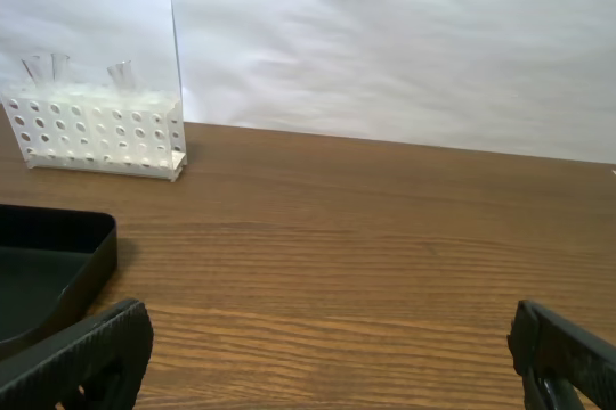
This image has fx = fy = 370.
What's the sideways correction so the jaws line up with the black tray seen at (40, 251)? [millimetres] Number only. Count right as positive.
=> -265
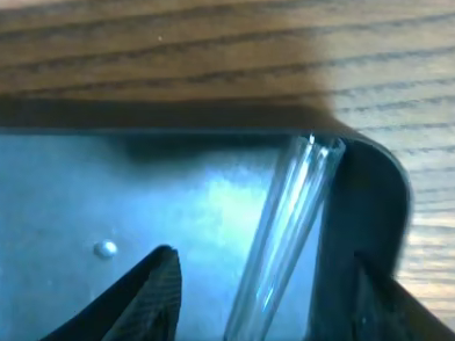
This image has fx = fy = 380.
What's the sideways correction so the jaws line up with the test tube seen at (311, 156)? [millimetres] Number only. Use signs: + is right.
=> 17
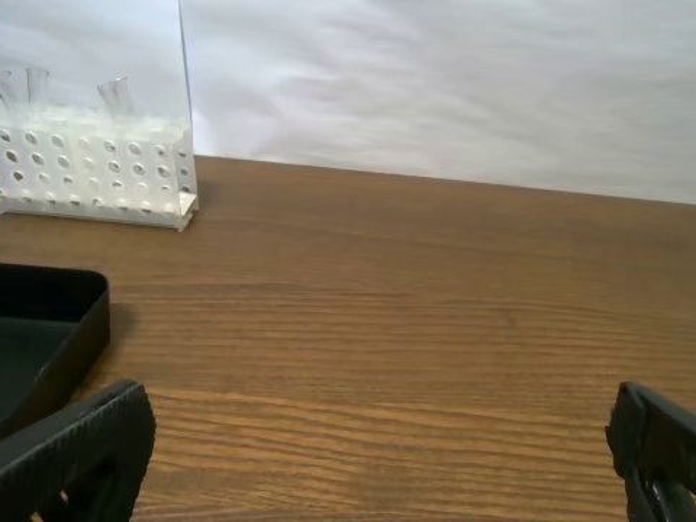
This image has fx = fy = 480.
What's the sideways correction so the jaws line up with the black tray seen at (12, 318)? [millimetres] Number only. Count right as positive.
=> -265
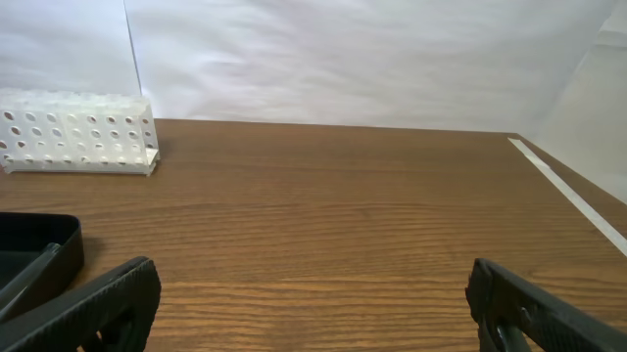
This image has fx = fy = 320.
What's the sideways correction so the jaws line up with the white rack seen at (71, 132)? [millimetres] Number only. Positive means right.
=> -312
